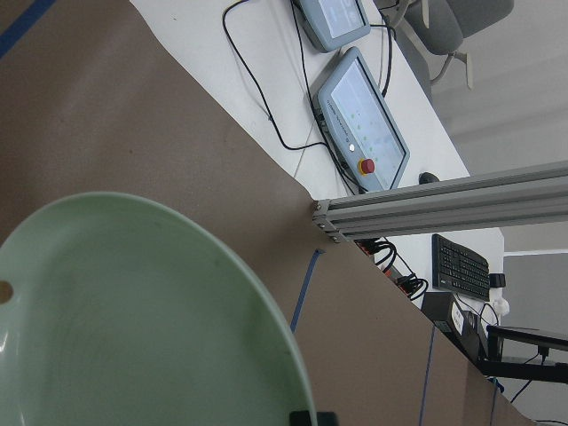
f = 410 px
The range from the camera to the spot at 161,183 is 39.2 cm.
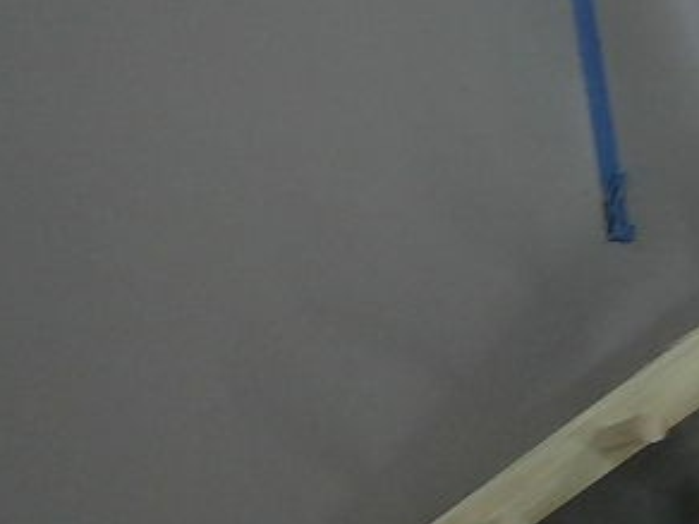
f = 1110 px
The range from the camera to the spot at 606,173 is 47.1 cm.
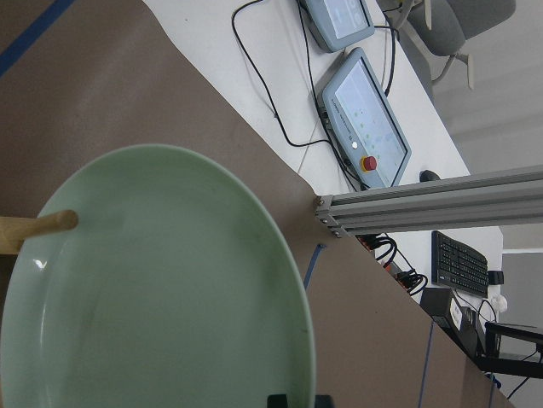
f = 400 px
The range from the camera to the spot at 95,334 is 22.1 cm.
